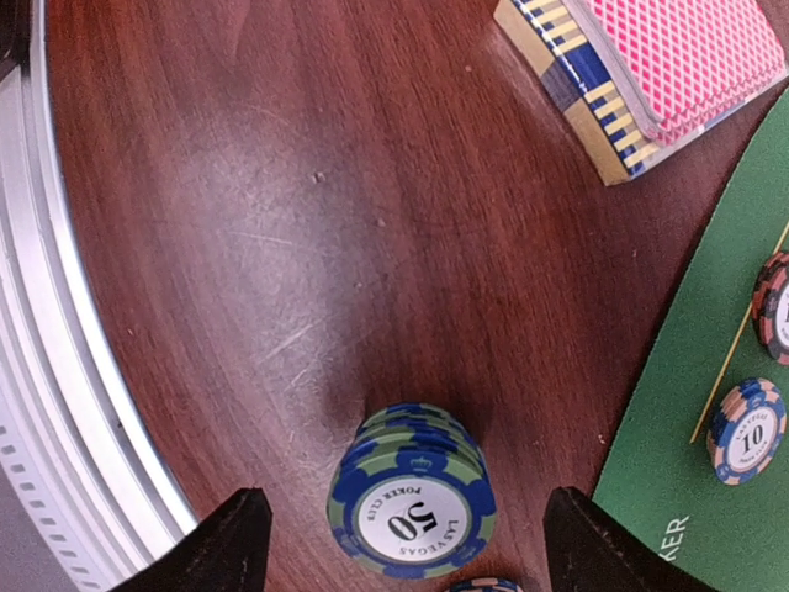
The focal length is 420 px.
The chip at (746, 432) within 10 in of the fingers' ends? Reply YES or NO.
YES
